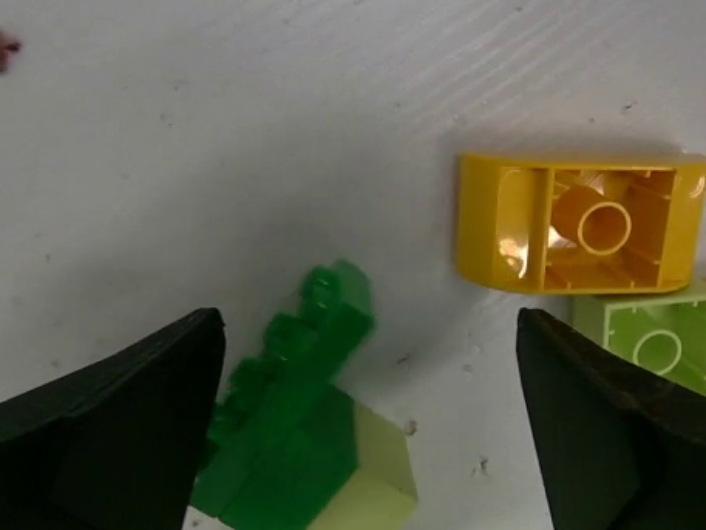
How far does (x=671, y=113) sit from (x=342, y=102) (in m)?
0.086

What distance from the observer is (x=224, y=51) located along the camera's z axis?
0.469 feet

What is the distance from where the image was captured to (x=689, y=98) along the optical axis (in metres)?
0.151

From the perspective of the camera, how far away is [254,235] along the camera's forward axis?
157mm

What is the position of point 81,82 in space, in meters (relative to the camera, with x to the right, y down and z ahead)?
(-0.063, -0.043, 0.144)

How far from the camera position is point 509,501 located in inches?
7.39

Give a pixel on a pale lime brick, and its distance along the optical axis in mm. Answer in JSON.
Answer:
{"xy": [356, 519], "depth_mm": 147}

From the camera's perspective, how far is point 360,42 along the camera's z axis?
0.471ft

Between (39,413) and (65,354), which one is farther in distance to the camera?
(65,354)

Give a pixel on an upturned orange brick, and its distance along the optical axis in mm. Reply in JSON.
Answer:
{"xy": [577, 224], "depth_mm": 138}

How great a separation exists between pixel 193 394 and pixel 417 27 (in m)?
0.099

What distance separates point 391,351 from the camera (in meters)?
0.169

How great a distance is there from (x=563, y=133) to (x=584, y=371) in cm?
7.7

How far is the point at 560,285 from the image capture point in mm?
141

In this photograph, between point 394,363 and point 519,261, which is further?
point 394,363

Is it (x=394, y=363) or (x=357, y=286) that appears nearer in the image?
(x=357, y=286)

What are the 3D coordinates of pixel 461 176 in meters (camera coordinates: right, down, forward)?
(0.027, -0.022, 0.152)

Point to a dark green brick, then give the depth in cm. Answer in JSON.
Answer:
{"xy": [285, 416], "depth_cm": 13.6}

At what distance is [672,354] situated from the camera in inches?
5.92
